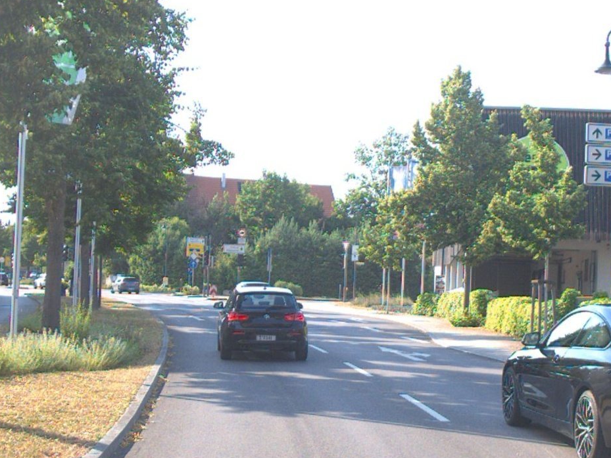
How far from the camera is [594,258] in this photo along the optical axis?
166ft

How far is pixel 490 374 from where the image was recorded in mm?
19029

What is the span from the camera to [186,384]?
16.3 meters

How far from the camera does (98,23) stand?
1203cm

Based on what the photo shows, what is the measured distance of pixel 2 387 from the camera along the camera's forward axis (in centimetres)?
1401

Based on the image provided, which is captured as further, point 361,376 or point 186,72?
point 186,72

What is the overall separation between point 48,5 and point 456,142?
2884 centimetres

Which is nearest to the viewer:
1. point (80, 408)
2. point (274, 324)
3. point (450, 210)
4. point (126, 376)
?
point (80, 408)

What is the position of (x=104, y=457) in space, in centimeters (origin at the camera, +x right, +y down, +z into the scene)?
(-168, 182, 880)

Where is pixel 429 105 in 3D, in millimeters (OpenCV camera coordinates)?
(4608, -4353, 39507)

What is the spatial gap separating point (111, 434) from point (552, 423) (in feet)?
15.3

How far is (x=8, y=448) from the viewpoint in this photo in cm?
889

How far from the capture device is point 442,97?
3882cm

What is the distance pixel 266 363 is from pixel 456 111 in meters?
20.3

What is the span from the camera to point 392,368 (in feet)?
64.8

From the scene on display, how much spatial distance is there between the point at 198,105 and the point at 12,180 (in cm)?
453

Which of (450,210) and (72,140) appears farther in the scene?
(450,210)

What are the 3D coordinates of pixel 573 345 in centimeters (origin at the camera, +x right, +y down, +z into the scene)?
(265, 110, 1043)

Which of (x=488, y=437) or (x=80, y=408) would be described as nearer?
(x=488, y=437)

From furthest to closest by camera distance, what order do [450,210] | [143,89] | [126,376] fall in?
[450,210] > [143,89] > [126,376]

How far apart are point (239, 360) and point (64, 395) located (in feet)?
27.7

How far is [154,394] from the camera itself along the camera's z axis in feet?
48.1

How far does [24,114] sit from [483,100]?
1197 inches
